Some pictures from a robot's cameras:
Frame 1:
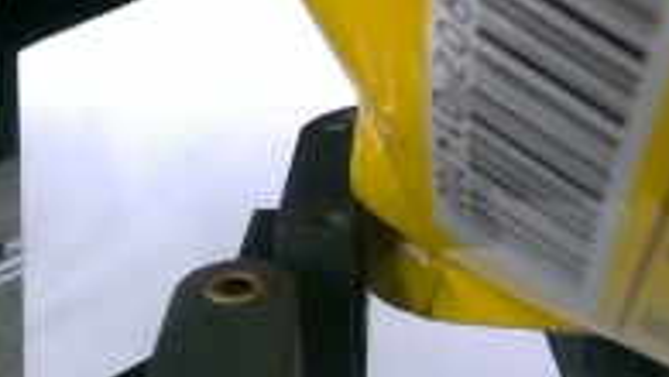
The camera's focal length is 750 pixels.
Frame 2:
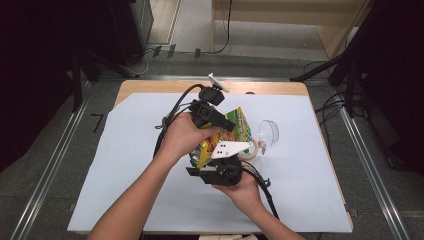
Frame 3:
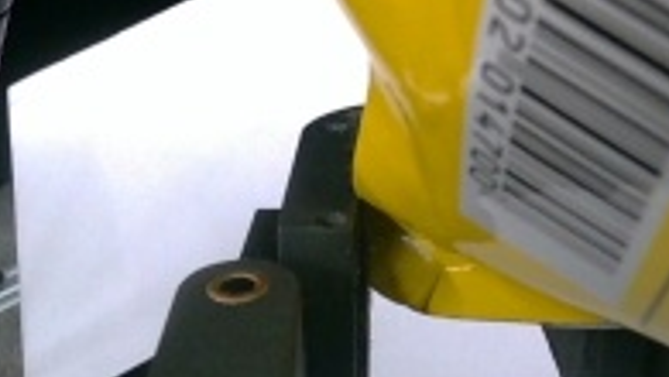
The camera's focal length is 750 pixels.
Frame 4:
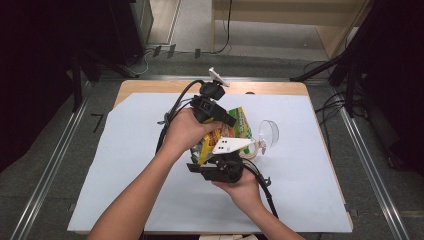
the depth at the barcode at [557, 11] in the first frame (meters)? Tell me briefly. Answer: Roughly 0.048 m.
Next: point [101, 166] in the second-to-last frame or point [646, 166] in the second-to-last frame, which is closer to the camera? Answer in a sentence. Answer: Point [646, 166] in the second-to-last frame is in front.
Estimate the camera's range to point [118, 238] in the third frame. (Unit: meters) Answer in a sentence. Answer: The depth is 0.322 m.
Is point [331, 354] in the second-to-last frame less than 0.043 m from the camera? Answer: no
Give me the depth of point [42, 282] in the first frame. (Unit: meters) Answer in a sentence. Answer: Point [42, 282] in the first frame sits about 0.300 m away.
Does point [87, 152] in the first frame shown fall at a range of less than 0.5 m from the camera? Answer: yes
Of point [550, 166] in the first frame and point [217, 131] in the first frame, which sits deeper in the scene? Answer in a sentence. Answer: That's point [217, 131] in the first frame.
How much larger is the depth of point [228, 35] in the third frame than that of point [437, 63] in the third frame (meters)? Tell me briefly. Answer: 0.323 m farther.
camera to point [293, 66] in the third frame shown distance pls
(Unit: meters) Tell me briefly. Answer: 0.360 m.
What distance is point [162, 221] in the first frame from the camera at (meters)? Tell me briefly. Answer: Close to 0.303 m.
